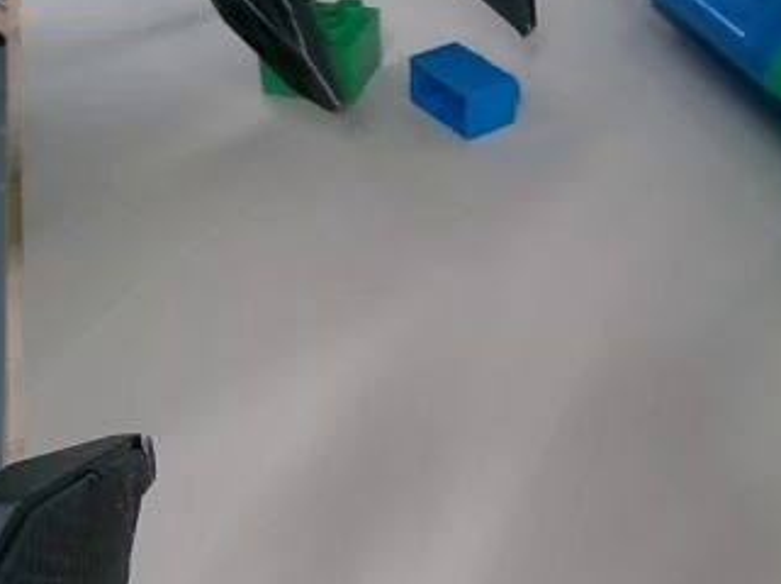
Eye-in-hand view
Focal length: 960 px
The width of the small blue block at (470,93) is 0.022 m.
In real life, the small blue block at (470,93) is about 0.036 m long.
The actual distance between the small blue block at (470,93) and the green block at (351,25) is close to 0.047 m.
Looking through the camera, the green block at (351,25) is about 0.292 m away.
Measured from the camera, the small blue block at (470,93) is 0.276 m away.
